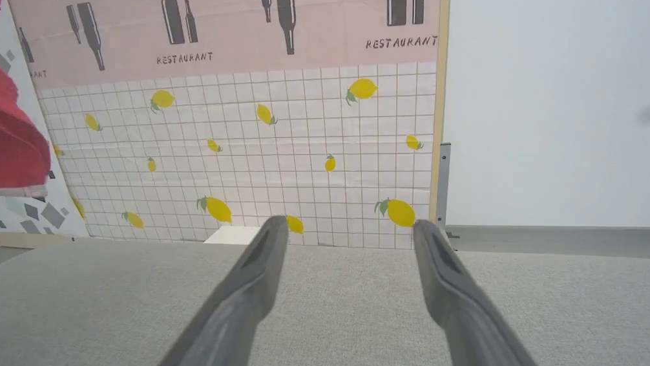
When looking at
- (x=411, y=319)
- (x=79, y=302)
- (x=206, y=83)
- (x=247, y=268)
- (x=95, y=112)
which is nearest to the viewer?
(x=247, y=268)

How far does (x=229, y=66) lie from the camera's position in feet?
2.900

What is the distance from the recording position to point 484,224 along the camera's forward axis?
1.034 metres

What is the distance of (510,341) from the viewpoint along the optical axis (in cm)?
6.1

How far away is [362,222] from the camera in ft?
3.105

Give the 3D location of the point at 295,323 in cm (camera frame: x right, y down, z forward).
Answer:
(-2.8, 13.6, 30.3)

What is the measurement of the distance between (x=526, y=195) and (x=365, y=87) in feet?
2.032

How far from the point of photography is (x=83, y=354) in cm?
28.7

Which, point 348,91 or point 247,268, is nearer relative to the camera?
point 247,268

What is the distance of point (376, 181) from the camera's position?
0.896 metres

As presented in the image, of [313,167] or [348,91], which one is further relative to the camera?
[313,167]

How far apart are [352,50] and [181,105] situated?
51.6 cm

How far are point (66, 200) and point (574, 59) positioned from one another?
5.568 ft

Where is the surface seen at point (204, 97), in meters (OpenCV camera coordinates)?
(-0.341, -0.242, 0.927)

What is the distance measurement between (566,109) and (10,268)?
1.282 metres

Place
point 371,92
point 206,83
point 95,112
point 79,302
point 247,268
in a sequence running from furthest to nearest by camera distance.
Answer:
point 95,112, point 206,83, point 371,92, point 79,302, point 247,268

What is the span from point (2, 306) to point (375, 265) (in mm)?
455

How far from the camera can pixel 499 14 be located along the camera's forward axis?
841 millimetres

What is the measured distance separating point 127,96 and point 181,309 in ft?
2.836

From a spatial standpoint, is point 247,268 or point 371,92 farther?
point 371,92

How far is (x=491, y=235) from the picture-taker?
3.419 feet

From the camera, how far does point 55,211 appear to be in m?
1.202

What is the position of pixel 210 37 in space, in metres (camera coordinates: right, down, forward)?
(-0.301, -0.385, 0.867)
